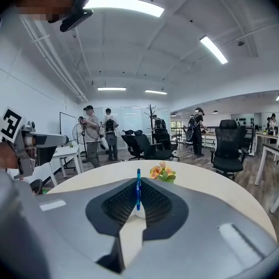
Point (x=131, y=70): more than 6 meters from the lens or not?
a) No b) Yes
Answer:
a
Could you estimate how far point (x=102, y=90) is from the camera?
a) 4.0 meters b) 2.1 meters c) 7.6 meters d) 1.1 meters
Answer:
a
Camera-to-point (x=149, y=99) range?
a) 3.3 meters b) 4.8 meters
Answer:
b
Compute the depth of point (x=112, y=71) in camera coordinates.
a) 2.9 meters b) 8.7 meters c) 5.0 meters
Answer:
a
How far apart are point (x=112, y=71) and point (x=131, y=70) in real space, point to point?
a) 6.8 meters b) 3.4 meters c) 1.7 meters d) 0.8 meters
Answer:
d
